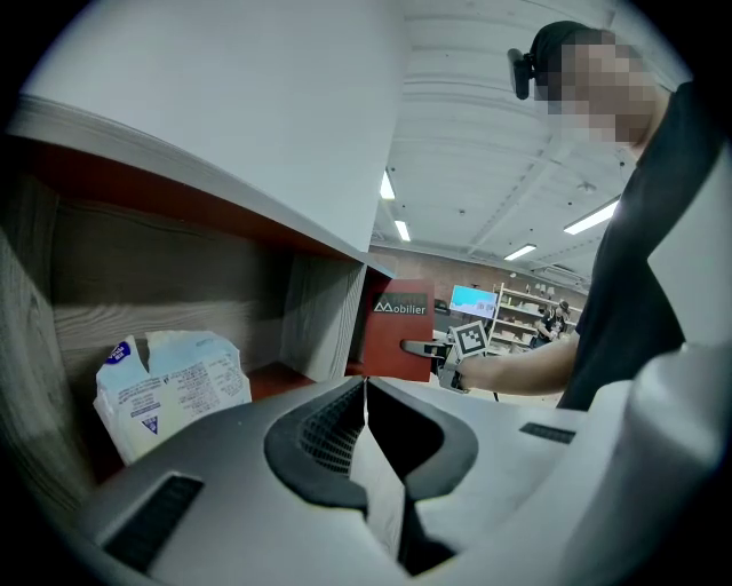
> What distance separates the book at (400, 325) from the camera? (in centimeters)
Along the camera's viewing axis, the book at (400, 325) is 42.3 cm out.
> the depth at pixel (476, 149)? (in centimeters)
From the viewpoint of this photo, pixel (476, 149) is 138.1 cm away.
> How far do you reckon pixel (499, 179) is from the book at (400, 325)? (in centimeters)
A straight line from pixel (499, 179) to the book at (400, 325) would be 260.0 cm long.
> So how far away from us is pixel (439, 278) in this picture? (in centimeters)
Seen from the camera, pixel (439, 278) lies at a depth of 446.0 cm.
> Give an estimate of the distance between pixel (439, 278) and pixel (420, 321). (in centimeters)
The estimated distance from pixel (420, 321) to pixel (439, 278) is 448.8 cm.
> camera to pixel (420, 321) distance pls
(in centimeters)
The depth of pixel (420, 321) is 41.1 cm.
